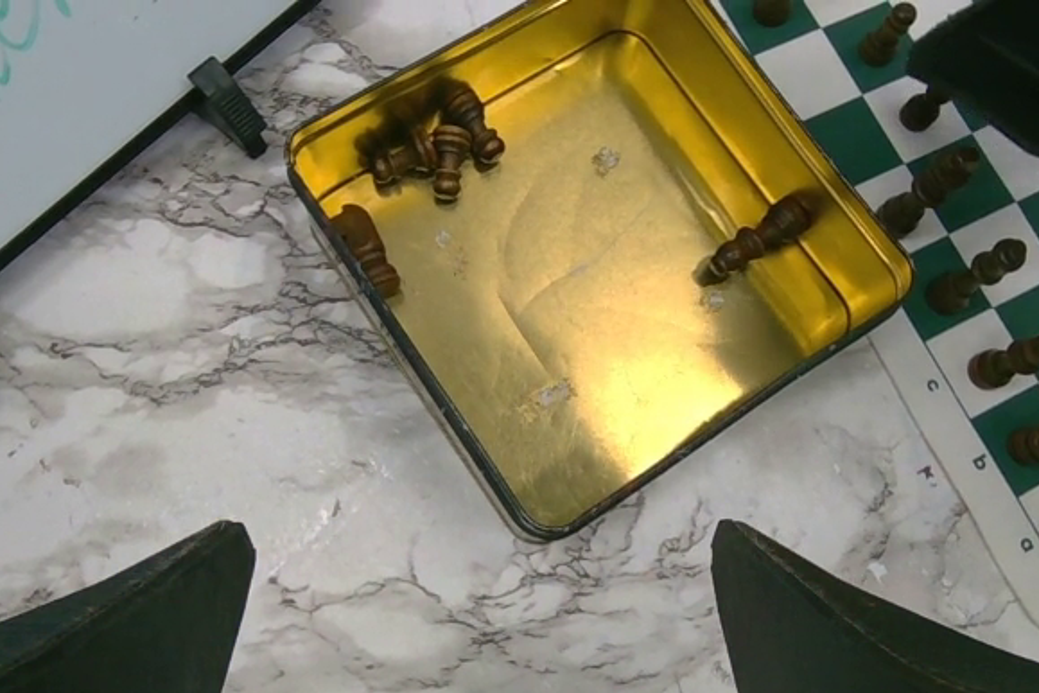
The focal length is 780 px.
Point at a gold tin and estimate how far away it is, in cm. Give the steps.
Position in the image: (585, 363)
Edge pixels: (397, 357), (778, 94)
Apparent span = sqrt((778 - 397)^2 + (357 - 94)^2) = 463 px
Real span: about 17.4 cm
Distance from the camera = focal length * real span / apparent span = 780 * 17.4 / 463 = 29.3 cm
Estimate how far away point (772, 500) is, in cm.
31.4
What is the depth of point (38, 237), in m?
0.29
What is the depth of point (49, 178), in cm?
28.6
